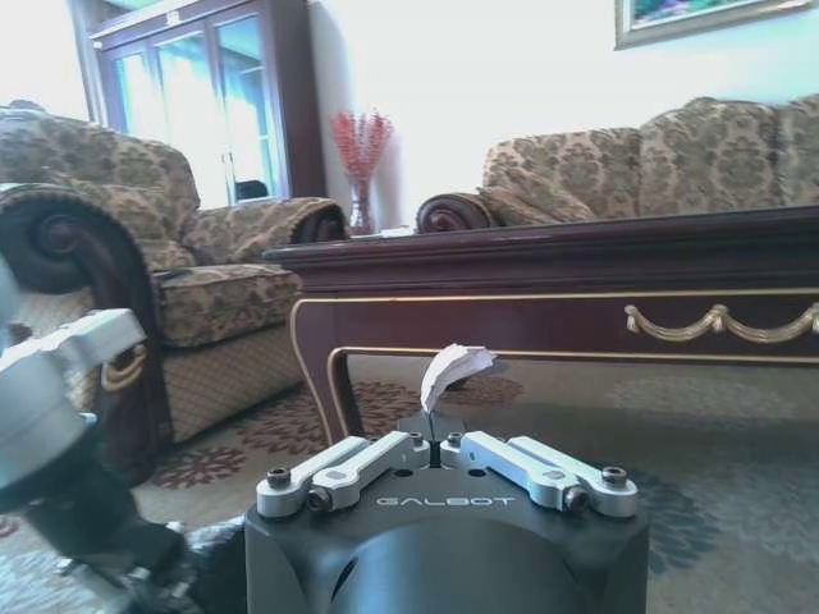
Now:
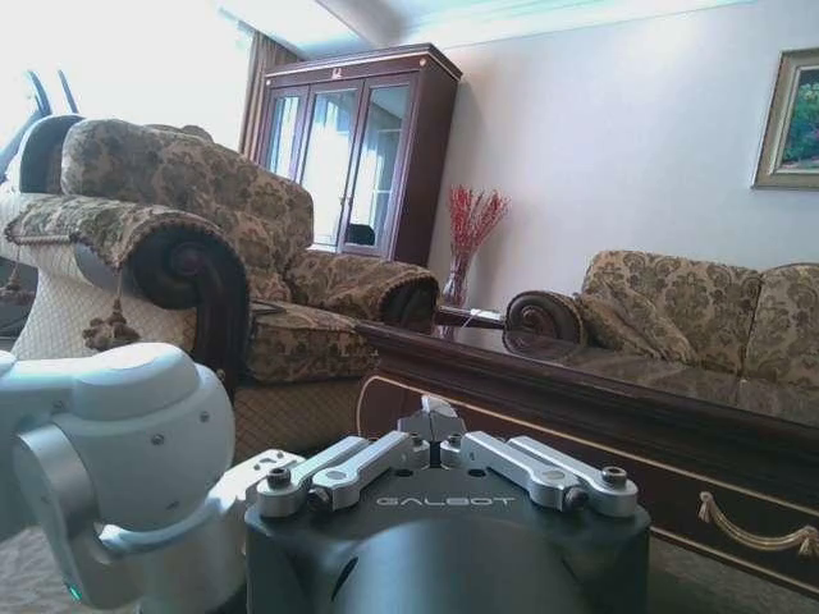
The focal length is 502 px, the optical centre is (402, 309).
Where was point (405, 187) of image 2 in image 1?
[283, 127]
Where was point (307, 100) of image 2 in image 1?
[149, 56]
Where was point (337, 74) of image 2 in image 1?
[173, 19]
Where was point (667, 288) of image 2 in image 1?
[559, 164]
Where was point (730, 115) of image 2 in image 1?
out of view
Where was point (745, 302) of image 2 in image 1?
[629, 159]
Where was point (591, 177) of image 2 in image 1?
[465, 73]
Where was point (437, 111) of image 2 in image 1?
[294, 39]
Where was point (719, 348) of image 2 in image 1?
[616, 208]
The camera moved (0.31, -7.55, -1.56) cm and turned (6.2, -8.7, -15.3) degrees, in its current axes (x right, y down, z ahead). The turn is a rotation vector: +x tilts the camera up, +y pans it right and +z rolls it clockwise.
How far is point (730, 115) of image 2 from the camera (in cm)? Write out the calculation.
In image 1: out of view, so can't triangulate
Depth ≈ 243.7 cm
